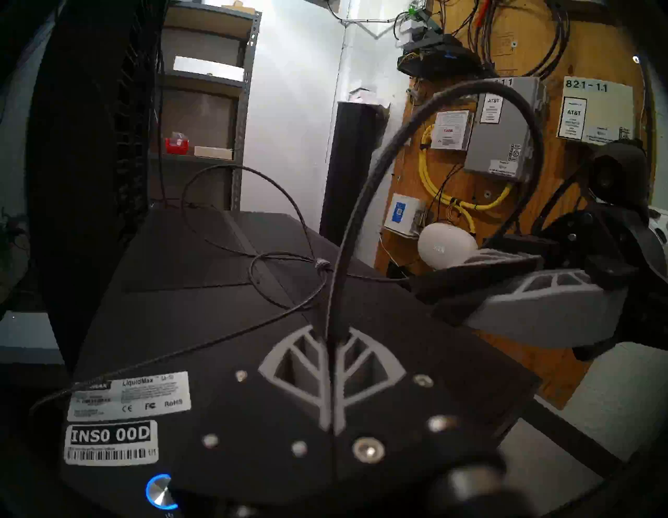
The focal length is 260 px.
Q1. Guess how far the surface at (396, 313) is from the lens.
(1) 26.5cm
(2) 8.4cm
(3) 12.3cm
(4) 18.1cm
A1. 1

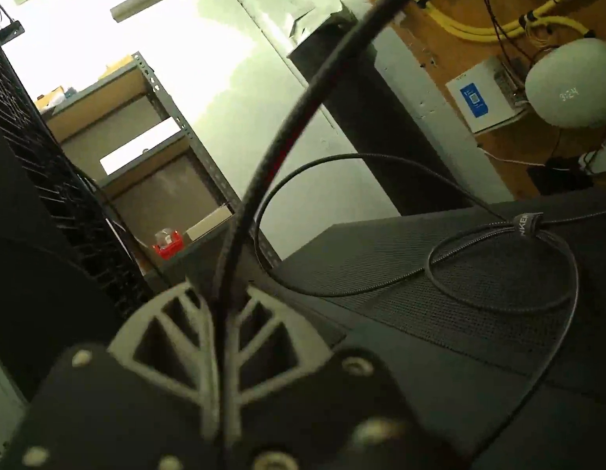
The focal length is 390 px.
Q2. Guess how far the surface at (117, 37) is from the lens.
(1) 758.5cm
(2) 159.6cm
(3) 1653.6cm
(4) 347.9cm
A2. 2

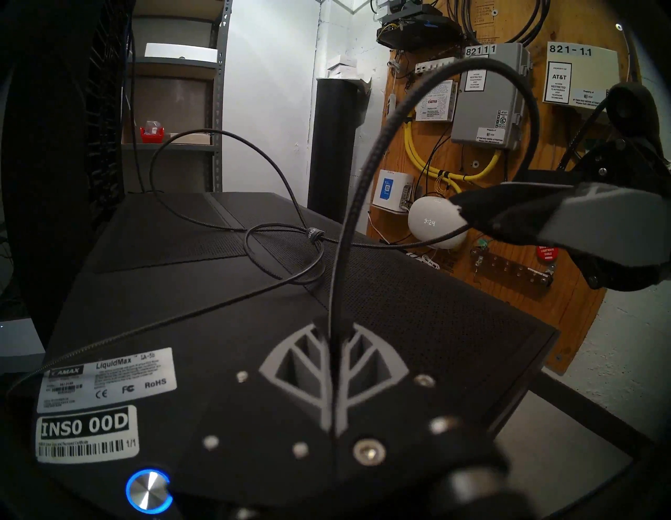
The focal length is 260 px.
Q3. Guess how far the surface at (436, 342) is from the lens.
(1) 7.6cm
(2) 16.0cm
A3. 2

